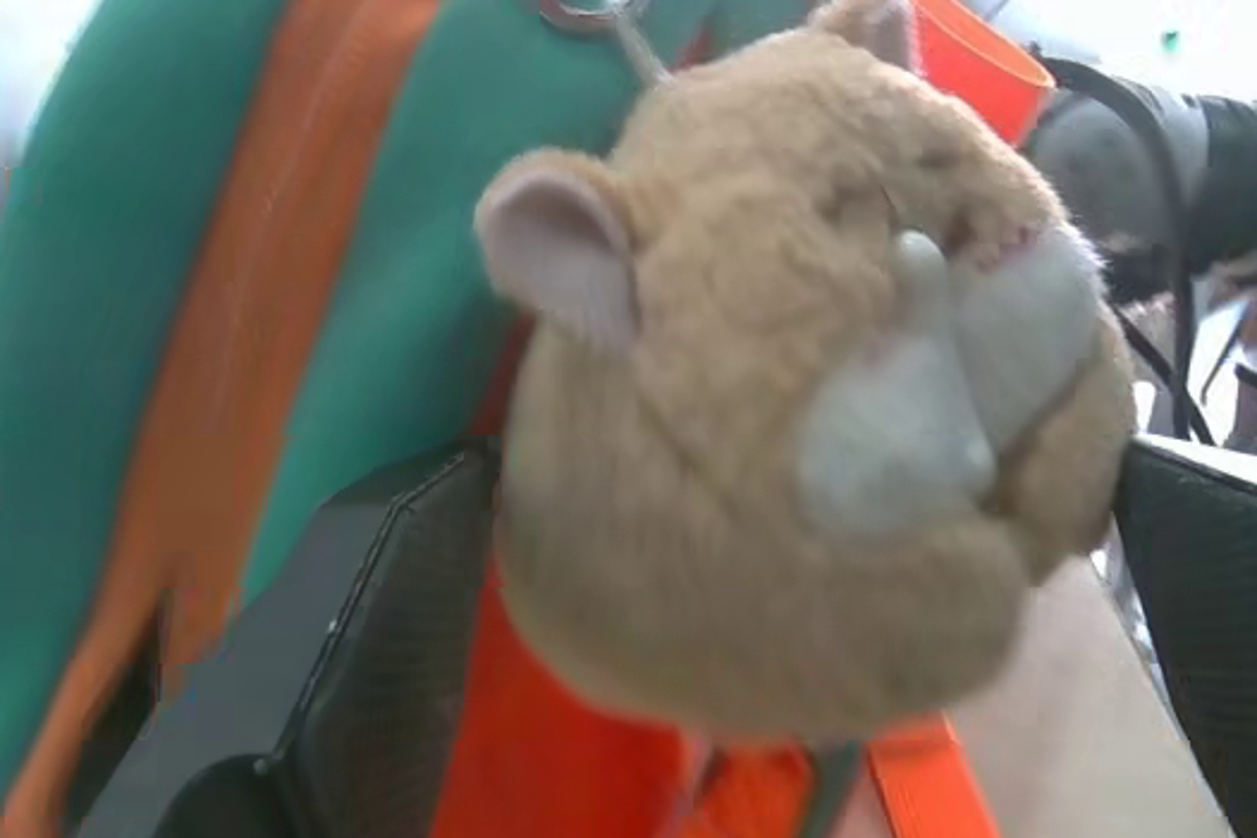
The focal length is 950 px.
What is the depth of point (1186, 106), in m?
0.273
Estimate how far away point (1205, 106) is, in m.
0.276
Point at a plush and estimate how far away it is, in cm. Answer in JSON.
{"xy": [823, 414], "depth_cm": 8.5}
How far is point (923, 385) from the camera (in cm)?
8.8
